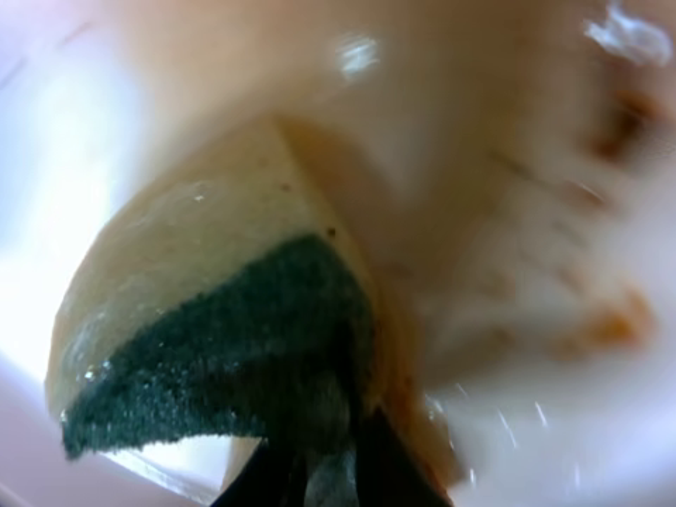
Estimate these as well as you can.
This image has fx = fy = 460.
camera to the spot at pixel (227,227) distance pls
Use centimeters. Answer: 8.5 cm.
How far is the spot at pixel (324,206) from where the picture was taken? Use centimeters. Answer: 8.2 cm.
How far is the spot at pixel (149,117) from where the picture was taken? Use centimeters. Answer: 8.1 cm.
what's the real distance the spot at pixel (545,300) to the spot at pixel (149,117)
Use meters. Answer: 0.080 m.
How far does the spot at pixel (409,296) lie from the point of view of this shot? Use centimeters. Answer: 8.8 cm.
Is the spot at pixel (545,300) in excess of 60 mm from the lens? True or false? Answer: True.
